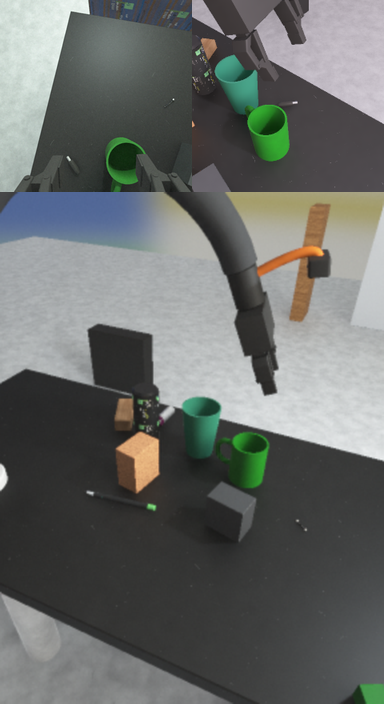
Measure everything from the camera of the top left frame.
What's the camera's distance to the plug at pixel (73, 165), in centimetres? 34 centimetres
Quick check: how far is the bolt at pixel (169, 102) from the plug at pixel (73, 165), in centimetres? 24 centimetres
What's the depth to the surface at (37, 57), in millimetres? 1056 millimetres
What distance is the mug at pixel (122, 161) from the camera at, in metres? 0.35 metres
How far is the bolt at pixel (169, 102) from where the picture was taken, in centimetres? 37 centimetres
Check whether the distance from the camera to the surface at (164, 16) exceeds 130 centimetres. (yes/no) no
